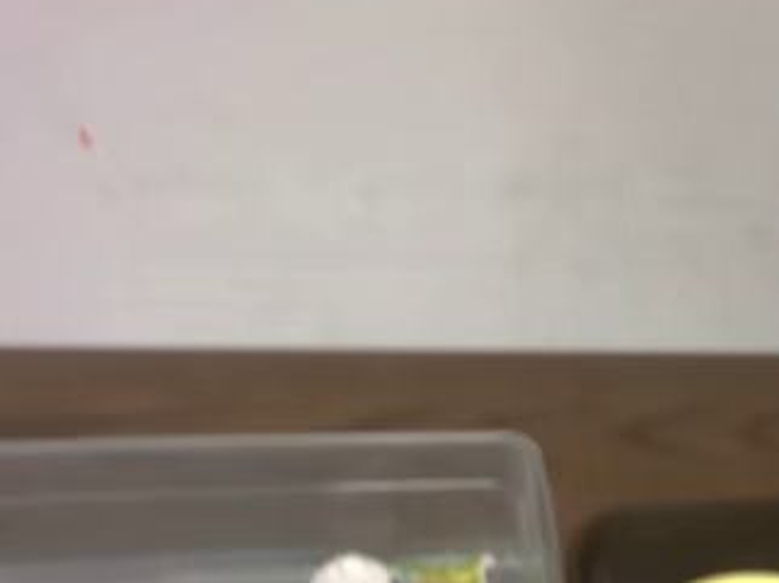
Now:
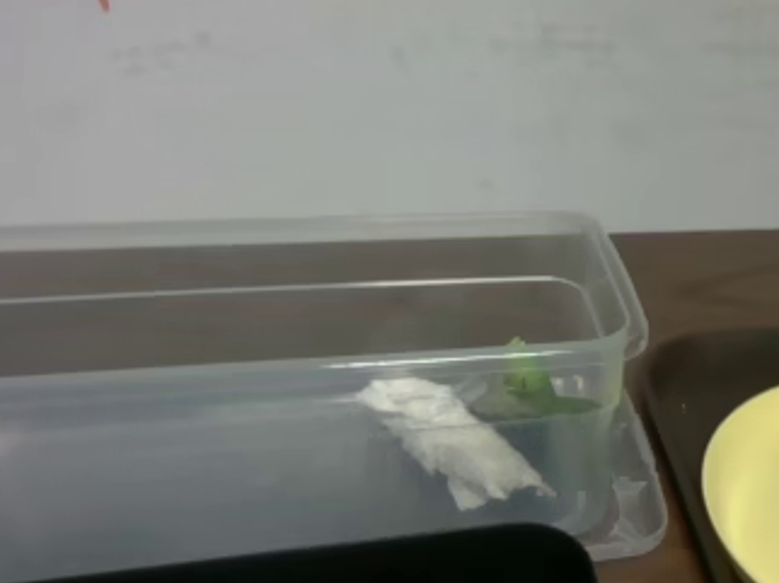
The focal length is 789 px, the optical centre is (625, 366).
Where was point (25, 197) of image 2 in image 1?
[3, 304]
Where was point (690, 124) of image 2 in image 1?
[646, 265]
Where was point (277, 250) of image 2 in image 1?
[243, 457]
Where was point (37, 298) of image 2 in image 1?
[20, 495]
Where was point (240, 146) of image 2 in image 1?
[214, 269]
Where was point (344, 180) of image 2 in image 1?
[313, 301]
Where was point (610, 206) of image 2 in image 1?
[566, 331]
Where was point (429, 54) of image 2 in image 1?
[400, 198]
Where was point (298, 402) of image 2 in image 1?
out of view
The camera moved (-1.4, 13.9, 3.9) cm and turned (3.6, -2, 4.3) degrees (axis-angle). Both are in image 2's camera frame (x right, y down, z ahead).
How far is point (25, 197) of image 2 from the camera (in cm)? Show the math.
Match in image 1: (3, 304)
Lens distortion: too large to triangulate
Depth by eye: about 52.6 cm
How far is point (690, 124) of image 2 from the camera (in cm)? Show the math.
Match in image 1: (646, 265)
Lens distortion: small
With the camera's turn undone = (646, 265) rotated by (-3.6, 2, -4.3) degrees = (668, 313)
Disparity in y = 313 - 124 = 189 px
Pixels from centre = 313 - 366 = -53 px
Depth = (focal length * move down - pixels from centre * move ahead) / disparity = (789 * 13.9 - (-53) * 3.9) / 189 = (10967.1 - (-206.7)) / 189 = 11173.8 / 189 = 59.1 cm
